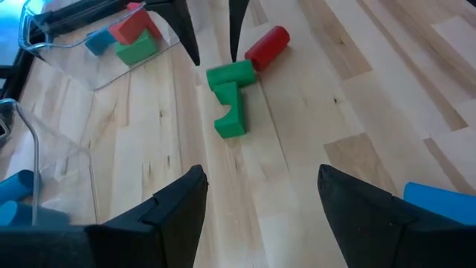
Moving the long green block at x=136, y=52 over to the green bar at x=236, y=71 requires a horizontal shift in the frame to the right.
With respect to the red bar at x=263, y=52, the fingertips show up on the left side of the frame.
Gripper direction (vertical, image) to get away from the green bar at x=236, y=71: down.
